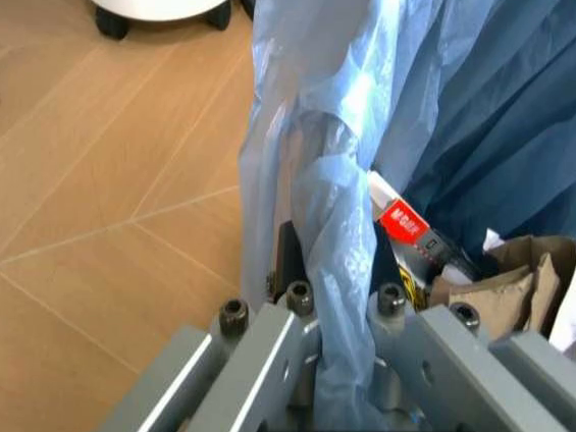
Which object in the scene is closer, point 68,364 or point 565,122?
point 565,122

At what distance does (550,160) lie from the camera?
183 millimetres

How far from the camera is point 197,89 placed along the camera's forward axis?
2.265ft

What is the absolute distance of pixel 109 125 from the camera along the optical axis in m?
0.634

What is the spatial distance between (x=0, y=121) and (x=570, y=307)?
832 mm

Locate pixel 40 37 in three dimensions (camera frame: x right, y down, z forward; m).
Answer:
(-0.535, -0.290, 0.724)

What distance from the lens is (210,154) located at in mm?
622

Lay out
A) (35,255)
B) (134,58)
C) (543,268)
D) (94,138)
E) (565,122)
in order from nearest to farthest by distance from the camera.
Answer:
(543,268)
(565,122)
(35,255)
(94,138)
(134,58)

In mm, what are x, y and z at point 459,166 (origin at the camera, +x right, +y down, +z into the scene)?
(112, -24, 211)

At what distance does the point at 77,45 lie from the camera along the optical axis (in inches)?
28.38

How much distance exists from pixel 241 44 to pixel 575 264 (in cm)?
73.0

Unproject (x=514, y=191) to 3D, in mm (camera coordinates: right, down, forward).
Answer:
(140, -12, 197)

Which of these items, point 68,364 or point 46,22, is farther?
point 46,22

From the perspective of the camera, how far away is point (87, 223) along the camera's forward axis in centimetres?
54.8

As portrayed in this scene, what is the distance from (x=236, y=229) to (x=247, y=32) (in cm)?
41.1

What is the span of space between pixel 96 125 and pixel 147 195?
166 mm

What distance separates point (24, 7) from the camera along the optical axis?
761mm

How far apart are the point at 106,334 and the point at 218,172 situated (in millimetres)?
262

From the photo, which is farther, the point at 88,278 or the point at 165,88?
the point at 165,88

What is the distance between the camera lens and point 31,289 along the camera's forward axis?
0.499 metres

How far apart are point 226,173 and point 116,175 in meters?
0.192

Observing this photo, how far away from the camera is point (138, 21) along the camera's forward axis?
766 millimetres

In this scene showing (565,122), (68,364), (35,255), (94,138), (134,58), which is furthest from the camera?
(134,58)
